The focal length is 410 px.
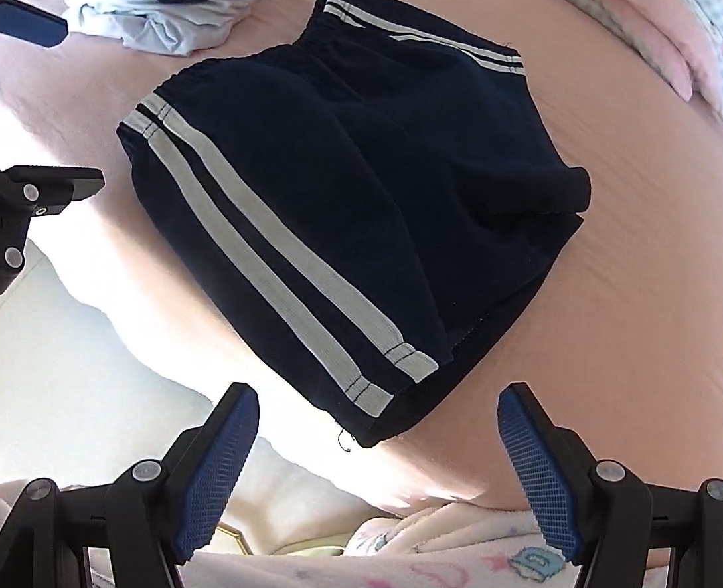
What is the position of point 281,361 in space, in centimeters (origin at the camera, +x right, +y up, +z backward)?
(-3.3, -2.8, -16.4)

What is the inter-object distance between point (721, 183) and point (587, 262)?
0.438 meters

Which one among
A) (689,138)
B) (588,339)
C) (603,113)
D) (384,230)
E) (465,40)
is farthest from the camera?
(689,138)

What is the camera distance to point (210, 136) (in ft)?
0.603

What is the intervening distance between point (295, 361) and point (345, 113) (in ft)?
0.487

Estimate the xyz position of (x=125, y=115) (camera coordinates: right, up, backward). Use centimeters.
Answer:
(-17.1, 12.5, -23.8)

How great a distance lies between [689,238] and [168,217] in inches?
18.18

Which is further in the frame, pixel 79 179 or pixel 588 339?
pixel 588 339

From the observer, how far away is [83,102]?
236 millimetres

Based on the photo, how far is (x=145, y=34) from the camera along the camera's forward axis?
254mm

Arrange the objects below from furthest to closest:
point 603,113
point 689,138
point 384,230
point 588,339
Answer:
point 689,138 → point 603,113 → point 588,339 → point 384,230

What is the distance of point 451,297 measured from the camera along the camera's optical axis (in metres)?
0.210

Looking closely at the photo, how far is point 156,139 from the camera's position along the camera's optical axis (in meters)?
0.183

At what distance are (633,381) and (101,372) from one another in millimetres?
702

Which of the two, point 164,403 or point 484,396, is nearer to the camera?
point 484,396

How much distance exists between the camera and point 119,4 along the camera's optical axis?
0.769 feet

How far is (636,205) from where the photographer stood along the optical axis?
0.319 meters

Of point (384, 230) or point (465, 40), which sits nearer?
point (384, 230)

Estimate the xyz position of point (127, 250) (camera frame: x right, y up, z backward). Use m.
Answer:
(-0.138, 0.025, -0.212)

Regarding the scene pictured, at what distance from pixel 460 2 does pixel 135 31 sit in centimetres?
41.2

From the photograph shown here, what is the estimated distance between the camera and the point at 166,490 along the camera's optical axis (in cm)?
7.1

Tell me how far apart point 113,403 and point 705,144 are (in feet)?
3.519

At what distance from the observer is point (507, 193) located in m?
0.237
